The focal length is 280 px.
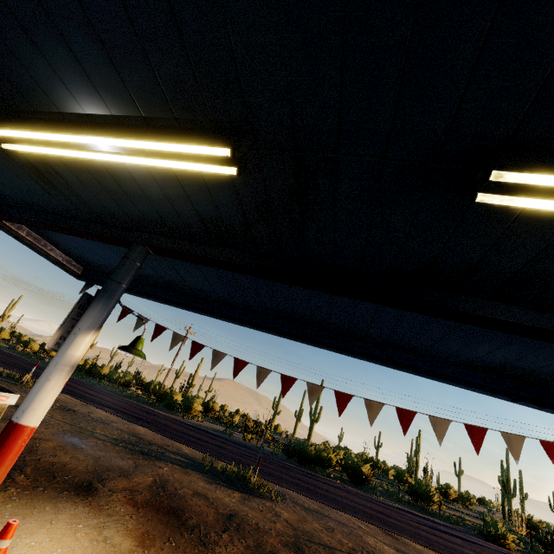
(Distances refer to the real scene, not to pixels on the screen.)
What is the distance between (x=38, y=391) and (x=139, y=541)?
3.42 metres

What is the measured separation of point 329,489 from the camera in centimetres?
1402

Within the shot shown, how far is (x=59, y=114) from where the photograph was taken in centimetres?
265

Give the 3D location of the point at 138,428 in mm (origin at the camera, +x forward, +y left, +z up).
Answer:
(12562, 6262, -6890)

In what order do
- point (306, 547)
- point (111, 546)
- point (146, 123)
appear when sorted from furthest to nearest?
1. point (306, 547)
2. point (111, 546)
3. point (146, 123)

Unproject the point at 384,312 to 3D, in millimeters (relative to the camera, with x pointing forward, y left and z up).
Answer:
(3965, -1543, -502)

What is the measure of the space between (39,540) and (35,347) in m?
45.9

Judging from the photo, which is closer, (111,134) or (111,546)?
(111,134)

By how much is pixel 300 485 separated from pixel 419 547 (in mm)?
4850

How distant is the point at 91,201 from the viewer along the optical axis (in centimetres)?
395

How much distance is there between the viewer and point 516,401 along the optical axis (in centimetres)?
449

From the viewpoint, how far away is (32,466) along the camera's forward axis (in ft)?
19.2

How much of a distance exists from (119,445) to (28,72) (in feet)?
34.8

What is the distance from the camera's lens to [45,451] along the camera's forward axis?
6.80 meters

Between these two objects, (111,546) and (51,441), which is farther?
(51,441)

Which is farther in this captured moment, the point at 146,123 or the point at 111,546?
the point at 111,546

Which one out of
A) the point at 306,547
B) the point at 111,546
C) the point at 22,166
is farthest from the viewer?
the point at 306,547

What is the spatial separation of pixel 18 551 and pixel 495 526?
2346 cm

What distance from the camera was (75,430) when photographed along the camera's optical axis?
30.3ft

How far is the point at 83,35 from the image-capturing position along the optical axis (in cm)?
191

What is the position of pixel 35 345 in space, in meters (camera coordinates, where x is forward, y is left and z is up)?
(38.62, 33.62, -9.60)

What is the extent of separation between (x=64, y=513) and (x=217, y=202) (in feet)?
19.1

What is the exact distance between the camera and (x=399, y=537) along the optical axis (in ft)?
32.1
